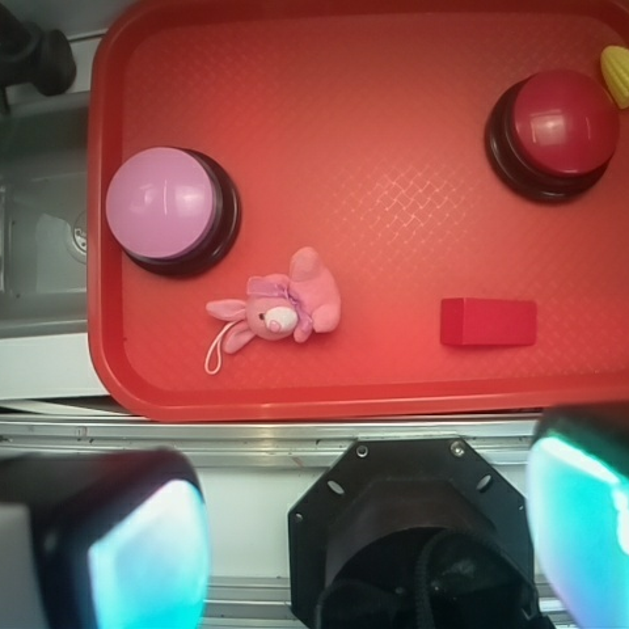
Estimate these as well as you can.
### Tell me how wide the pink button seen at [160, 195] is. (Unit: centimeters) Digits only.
6.6

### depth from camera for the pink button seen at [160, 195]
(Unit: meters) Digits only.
0.251

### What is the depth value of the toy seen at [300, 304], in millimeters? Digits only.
264

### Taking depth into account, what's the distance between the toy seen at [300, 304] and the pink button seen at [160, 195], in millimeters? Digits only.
105

